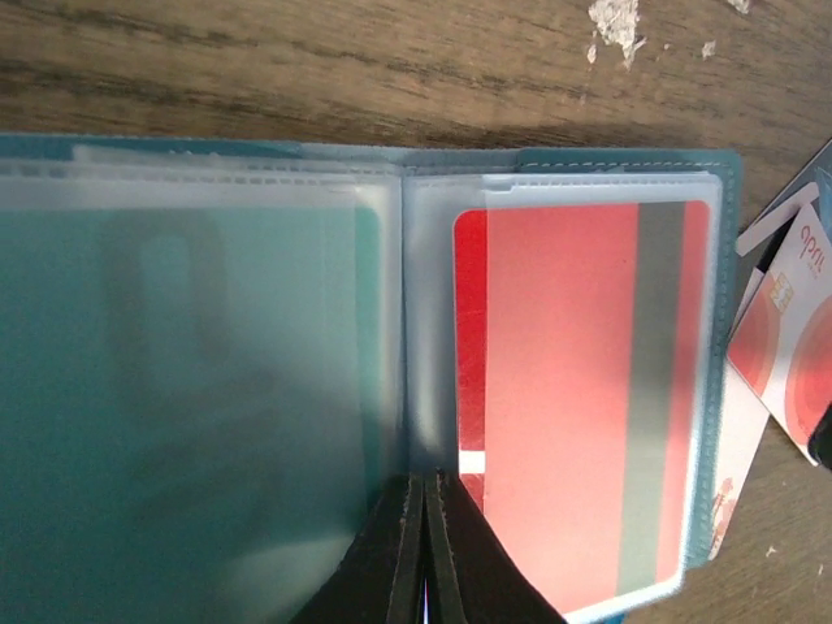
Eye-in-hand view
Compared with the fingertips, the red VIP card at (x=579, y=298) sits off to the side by 2.8 centimetres right.
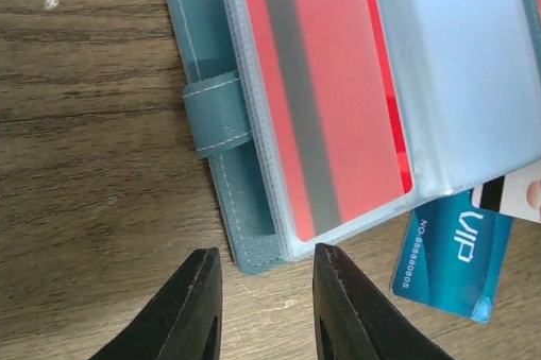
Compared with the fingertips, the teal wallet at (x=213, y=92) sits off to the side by 1.6 centimetres left.
